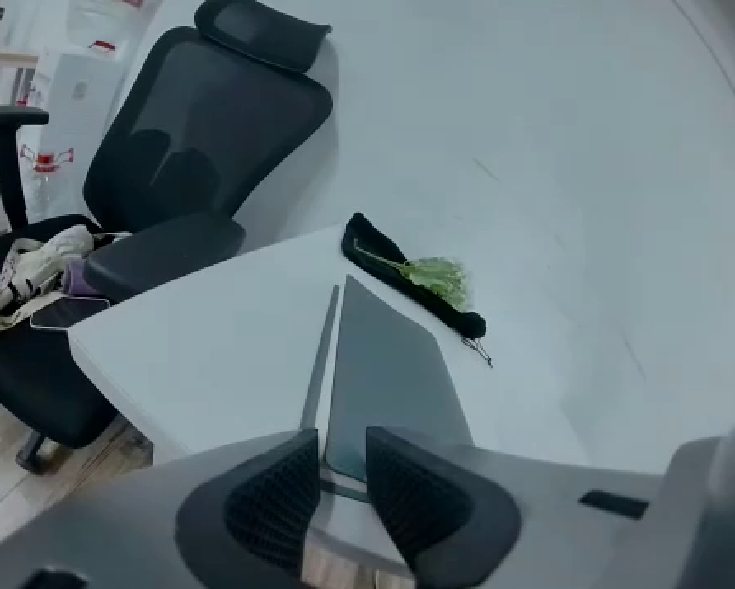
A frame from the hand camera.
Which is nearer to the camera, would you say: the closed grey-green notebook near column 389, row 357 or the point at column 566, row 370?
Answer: the closed grey-green notebook near column 389, row 357
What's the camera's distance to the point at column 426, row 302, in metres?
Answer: 0.459 metres
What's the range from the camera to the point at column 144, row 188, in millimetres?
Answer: 443 millimetres
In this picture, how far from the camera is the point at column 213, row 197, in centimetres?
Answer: 48.5 centimetres
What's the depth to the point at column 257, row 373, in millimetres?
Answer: 129 millimetres
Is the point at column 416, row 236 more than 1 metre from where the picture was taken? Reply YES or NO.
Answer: NO
